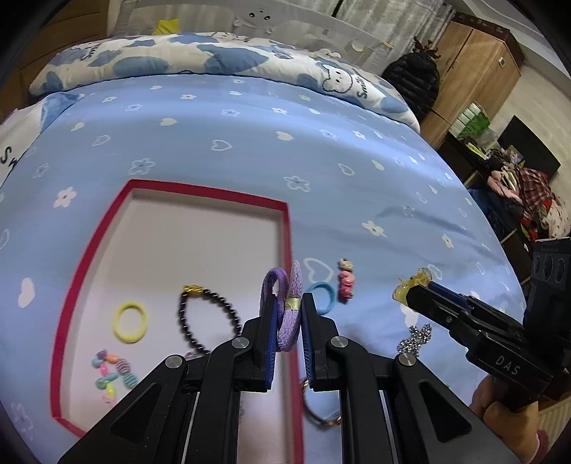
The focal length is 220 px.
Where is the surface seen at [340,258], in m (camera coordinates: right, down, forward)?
(0.067, 0.018, 0.280)

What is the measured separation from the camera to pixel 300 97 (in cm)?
64.0

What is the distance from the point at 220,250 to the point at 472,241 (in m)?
0.656

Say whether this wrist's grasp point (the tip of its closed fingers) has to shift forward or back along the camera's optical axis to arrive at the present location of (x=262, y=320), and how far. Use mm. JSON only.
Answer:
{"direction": "back", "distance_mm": 36}

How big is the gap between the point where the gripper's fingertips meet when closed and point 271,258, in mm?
116

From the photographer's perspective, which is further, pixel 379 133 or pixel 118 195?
pixel 379 133

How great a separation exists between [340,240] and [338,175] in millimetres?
160

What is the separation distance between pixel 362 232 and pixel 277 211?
13.7 centimetres

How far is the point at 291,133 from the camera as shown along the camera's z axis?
436mm

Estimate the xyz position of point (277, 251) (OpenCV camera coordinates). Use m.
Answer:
(-0.013, 0.007, 0.252)

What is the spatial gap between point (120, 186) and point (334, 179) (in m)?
0.352

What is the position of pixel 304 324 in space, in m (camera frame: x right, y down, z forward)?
(0.007, 0.036, 0.095)

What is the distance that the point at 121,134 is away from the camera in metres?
0.284

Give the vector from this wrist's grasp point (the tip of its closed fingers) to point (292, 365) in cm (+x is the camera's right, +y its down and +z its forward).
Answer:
(0.3, 6.5, 3.3)

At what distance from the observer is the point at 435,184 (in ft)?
1.967

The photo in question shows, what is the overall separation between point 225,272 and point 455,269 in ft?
1.450

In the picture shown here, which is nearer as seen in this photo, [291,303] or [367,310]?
[291,303]

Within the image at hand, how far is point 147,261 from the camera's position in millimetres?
192

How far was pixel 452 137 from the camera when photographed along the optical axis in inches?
56.71

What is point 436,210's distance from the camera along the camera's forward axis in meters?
0.484

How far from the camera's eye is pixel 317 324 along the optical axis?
91 millimetres

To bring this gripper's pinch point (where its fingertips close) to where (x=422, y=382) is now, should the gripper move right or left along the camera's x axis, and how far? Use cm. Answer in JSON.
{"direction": "right", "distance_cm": 4.3}

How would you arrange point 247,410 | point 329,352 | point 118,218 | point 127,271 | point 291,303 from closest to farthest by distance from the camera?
point 329,352, point 291,303, point 247,410, point 127,271, point 118,218

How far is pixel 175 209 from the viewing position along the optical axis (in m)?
0.240

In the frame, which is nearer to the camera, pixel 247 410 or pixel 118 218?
pixel 247 410

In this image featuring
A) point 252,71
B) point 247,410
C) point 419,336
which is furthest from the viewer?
point 252,71

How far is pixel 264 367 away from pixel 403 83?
247.1 centimetres
